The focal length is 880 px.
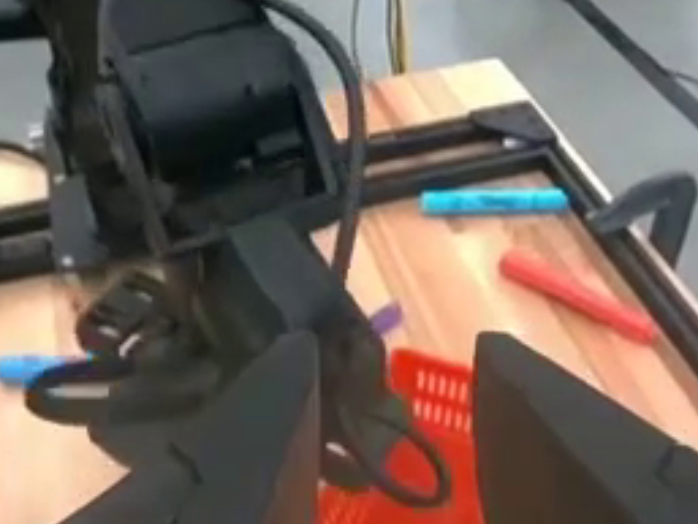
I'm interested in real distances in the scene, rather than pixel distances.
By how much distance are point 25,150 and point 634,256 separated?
0.544m

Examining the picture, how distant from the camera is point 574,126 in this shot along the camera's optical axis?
7.472 feet

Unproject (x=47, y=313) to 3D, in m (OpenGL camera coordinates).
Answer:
(-0.235, -0.040, -0.678)

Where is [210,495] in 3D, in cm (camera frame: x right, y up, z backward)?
(-1.0, -1.7, -6.5)

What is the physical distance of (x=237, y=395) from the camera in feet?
0.275

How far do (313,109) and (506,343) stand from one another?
26.0 cm

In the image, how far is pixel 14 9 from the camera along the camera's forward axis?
893mm

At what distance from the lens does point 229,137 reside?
0.333 m

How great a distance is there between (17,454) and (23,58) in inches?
86.43

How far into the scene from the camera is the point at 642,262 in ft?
2.271

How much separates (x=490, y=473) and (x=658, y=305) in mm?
608

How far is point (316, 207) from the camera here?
0.349 metres

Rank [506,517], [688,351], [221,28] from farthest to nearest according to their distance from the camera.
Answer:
1. [688,351]
2. [221,28]
3. [506,517]

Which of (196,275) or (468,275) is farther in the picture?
(468,275)

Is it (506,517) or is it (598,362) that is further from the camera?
(598,362)

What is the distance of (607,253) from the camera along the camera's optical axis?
28.10 inches

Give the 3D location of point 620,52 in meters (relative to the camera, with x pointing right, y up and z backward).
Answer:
(0.782, 0.606, -2.539)

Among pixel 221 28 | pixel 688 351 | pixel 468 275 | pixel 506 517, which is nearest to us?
pixel 506 517

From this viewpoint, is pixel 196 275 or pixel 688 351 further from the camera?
pixel 688 351

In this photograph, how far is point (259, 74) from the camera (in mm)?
331

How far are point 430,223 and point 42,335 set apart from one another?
32.4cm

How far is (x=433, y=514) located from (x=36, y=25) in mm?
668

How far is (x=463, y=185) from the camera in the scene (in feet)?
2.540
